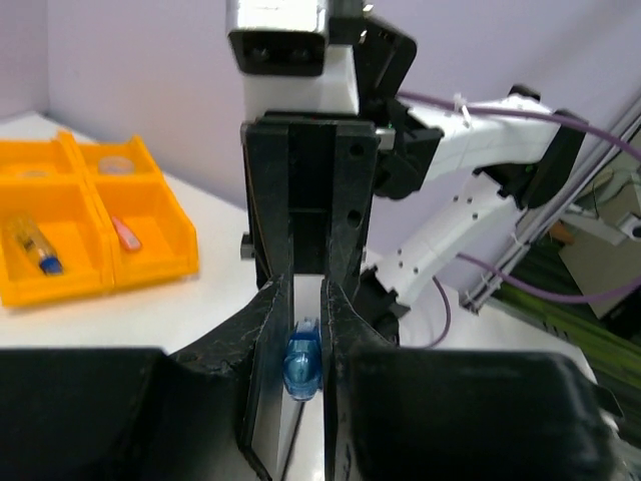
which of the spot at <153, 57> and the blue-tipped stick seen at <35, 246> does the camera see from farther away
the spot at <153, 57>
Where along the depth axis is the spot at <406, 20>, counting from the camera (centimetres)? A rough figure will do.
61cm
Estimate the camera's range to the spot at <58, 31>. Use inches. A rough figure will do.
29in
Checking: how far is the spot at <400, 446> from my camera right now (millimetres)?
30mm
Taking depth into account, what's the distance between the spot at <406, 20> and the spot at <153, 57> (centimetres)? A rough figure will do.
46cm
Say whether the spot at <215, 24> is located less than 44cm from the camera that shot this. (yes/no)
no
